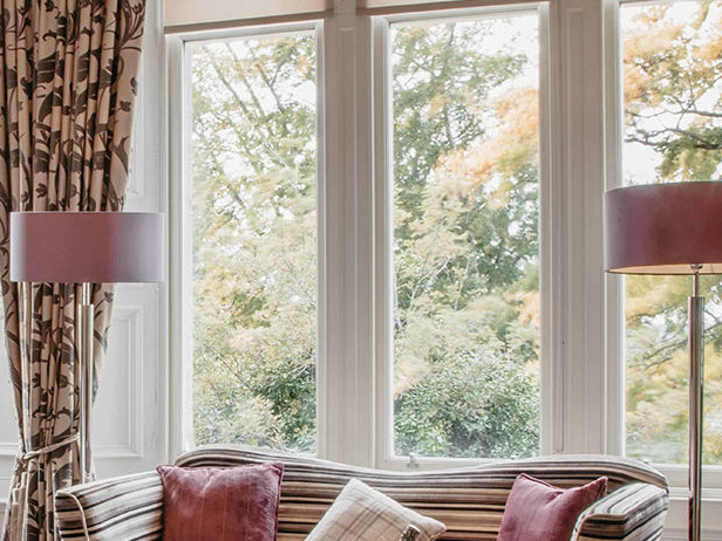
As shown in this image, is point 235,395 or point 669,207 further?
point 235,395

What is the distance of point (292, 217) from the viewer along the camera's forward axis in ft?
18.7

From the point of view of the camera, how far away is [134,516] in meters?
4.63

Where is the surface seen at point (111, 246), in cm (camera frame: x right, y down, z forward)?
(-77, -8, 466)

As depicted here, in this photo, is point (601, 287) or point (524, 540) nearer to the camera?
point (524, 540)

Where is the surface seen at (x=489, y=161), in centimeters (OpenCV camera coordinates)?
(43, -38, 551)

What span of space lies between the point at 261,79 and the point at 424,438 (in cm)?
147

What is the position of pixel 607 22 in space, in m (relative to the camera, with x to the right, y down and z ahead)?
(0.81, -0.84, 5.42)

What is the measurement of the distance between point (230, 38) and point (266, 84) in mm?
233

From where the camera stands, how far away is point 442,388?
18.2 ft

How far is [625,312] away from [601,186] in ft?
1.42

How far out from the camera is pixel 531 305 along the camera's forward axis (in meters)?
5.47

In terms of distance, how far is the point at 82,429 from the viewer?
5209mm

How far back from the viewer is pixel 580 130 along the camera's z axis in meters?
5.39

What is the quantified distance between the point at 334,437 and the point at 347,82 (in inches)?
50.7

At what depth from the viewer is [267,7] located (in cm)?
570

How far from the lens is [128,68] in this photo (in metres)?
5.49

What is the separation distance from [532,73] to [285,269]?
44.0 inches

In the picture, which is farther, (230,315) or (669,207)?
(230,315)

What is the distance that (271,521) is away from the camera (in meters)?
4.86

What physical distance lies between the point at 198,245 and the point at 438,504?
5.08ft
